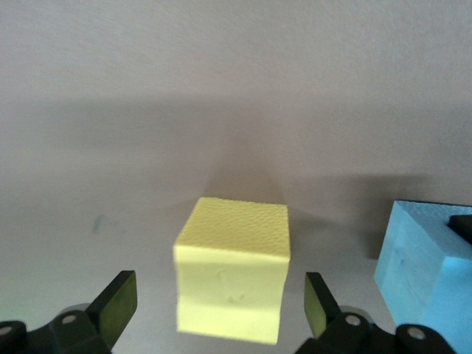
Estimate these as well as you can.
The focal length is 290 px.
How far into the scene is the yellow block seen at 232,268, counting from the camera? [centimeters] Use a full sentence. From the lens, the yellow block seen at 232,268 is about 14.7 centimeters away.
What's the overall length of the yellow block seen at 232,268? [centimeters] Use a full sentence. Judging from the image, the yellow block seen at 232,268 is about 8.3 centimeters long.
Tell me how far into the scene the blue block seen at 428,273 sits, measured from the camera. [centimeters] Use a full sentence. The blue block seen at 428,273 sits 13.3 centimeters from the camera.
